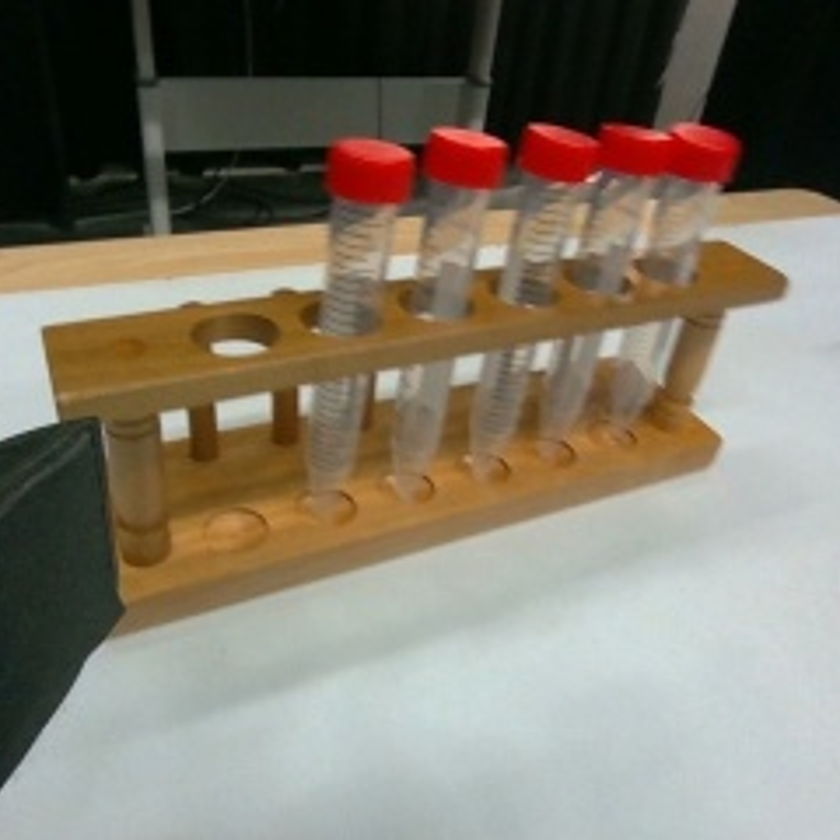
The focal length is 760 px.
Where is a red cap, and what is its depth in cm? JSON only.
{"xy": [369, 166], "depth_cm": 18.4}
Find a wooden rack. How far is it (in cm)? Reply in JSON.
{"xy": [225, 540], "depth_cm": 23.6}
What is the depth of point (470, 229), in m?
0.208
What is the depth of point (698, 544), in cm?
27.8
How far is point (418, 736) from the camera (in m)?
0.205
